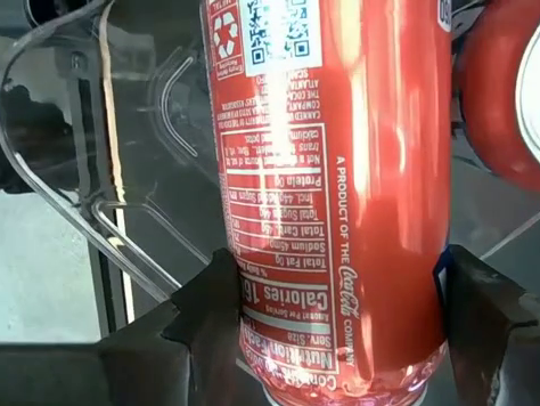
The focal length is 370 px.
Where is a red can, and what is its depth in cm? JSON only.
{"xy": [330, 67], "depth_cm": 7.0}
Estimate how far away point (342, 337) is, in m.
0.078
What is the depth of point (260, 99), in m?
0.075
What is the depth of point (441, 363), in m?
0.080
